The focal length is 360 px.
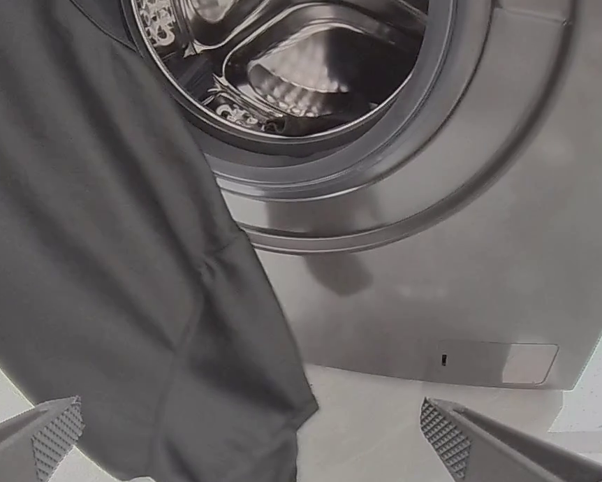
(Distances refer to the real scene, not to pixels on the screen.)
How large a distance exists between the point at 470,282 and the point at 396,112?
17.5 centimetres

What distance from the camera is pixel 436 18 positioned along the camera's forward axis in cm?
19.5

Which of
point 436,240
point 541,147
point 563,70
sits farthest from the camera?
point 436,240

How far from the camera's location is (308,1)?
447 millimetres

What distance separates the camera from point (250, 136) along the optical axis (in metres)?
0.38

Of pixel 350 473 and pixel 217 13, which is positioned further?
pixel 217 13

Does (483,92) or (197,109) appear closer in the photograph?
(483,92)

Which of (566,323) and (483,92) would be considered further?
(566,323)

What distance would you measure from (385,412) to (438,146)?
0.34m

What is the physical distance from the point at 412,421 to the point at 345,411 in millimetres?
86

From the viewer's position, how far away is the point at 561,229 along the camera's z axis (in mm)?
258

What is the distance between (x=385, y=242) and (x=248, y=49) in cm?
40.3

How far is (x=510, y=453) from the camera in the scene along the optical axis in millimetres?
69

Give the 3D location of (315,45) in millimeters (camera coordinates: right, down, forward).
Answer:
(28, -291, 501)

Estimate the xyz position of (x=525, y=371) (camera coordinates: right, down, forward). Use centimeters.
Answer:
(26.4, 15.1, 38.6)

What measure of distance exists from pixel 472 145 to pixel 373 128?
0.07 metres

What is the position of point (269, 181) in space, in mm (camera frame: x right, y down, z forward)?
(-28, -54, 325)

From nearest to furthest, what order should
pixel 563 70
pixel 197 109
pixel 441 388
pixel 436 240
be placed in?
pixel 563 70 → pixel 436 240 → pixel 197 109 → pixel 441 388

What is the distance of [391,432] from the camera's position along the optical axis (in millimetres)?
419

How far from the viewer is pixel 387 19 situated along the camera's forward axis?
44.2cm

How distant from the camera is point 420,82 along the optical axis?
0.743 feet

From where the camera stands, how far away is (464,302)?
0.35 m

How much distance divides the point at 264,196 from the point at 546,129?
240 mm
